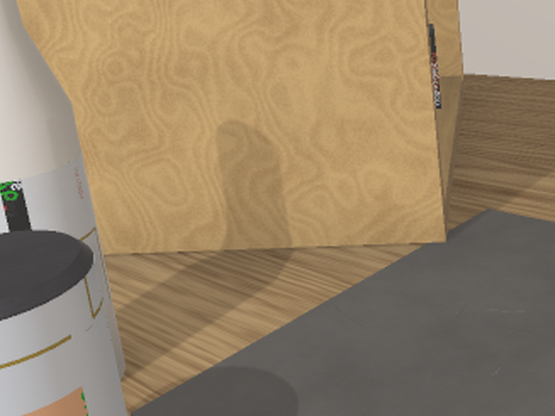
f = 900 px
> How much more depth does the surface at (x=158, y=129) have than the surface at (x=70, y=253)?
The surface at (x=158, y=129) sits 24.6 centimeters further back.
> What's the depth of the surface at (x=102, y=192) in this frame?
About 58.7 centimeters from the camera.
> Please report the distance between the lens and the can at pixel (x=12, y=401).
Its depth is about 29.3 centimeters.
> Looking at this photo, what's the depth of the surface at (x=48, y=126)?
Estimated at 39.5 centimeters.
> Which is the more faraway one, the surface at (x=145, y=301) or the surface at (x=21, y=338)?
The surface at (x=145, y=301), I'd say.
